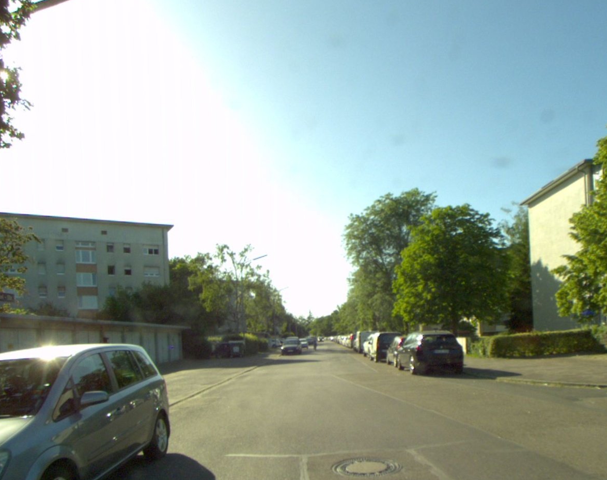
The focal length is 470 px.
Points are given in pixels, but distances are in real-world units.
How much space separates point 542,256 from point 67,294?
4889 centimetres

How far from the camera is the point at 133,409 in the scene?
519 cm

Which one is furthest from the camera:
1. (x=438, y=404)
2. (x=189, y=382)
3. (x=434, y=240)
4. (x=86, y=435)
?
(x=434, y=240)

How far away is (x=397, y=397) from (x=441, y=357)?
5.46 meters

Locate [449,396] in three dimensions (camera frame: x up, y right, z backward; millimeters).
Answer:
(-3740, 3510, -10743)

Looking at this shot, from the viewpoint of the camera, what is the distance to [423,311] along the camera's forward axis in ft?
113

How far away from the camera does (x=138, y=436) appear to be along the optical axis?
5.15 m

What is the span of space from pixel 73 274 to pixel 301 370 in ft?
135

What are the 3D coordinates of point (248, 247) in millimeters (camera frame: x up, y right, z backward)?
(-1389, -7850, -67664)

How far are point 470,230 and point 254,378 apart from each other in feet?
77.0

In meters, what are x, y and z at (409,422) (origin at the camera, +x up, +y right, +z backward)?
(-3.24, 1.90, -7.94)

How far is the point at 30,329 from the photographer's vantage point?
1915 centimetres

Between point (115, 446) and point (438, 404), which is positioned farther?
point (438, 404)

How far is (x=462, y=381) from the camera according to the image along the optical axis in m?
14.3

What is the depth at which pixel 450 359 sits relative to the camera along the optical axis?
618 inches

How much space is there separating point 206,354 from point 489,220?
25.0 metres

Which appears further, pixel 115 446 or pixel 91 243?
pixel 91 243

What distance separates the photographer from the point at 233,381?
18.9 meters

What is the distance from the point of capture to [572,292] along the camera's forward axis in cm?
2323

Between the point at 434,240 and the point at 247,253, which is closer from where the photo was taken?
the point at 434,240

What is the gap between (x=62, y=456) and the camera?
12.0 ft

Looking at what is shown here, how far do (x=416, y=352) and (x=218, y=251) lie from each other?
54610mm

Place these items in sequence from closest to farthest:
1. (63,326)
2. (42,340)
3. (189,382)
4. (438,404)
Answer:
(438,404) → (189,382) → (42,340) → (63,326)
